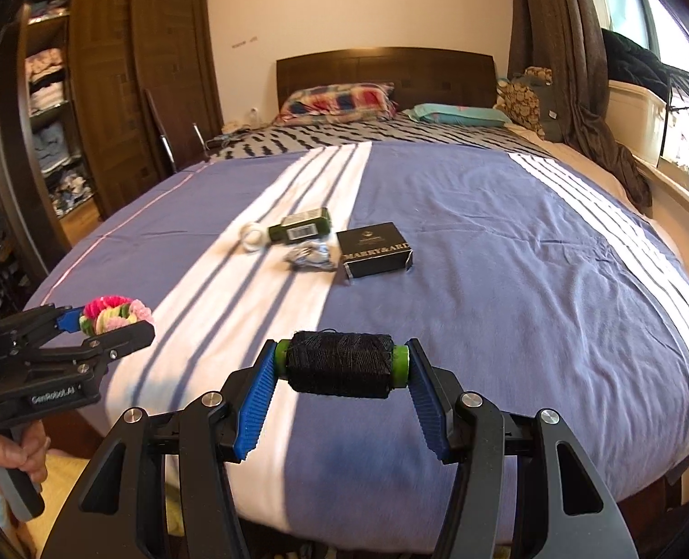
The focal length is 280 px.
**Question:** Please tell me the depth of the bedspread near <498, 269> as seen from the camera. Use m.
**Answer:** 0.268 m

